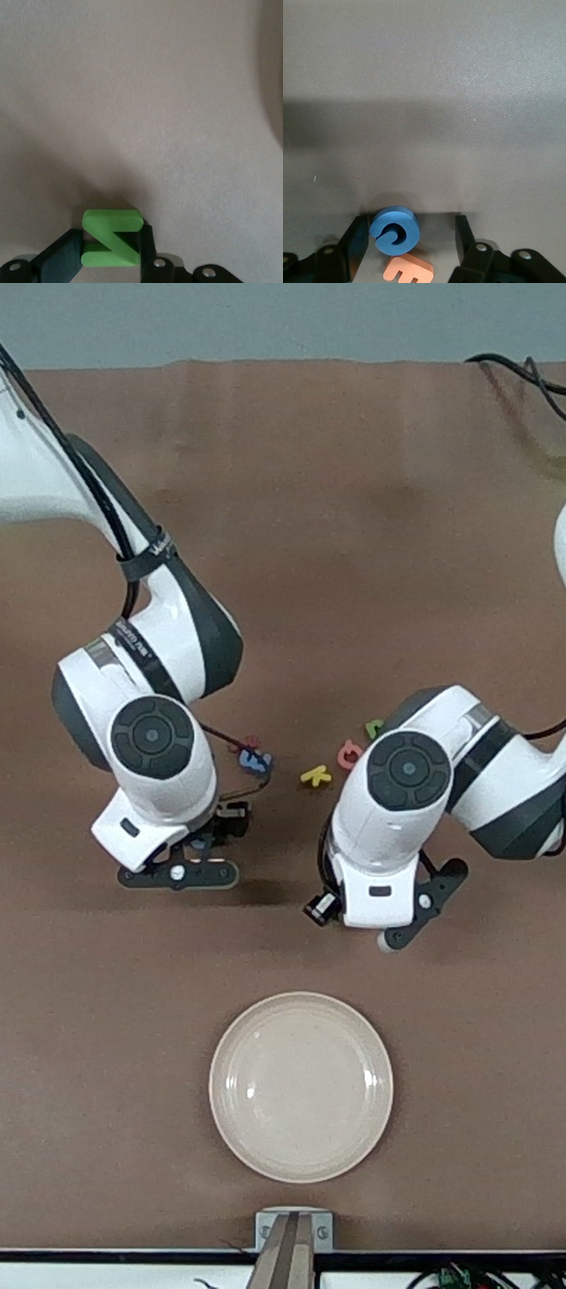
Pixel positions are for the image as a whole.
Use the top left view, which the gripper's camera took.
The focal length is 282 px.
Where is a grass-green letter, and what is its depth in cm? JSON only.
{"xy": [111, 239], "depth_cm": 14.6}
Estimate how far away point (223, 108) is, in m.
0.150
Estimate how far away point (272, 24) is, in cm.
14.5
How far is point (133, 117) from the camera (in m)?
0.144
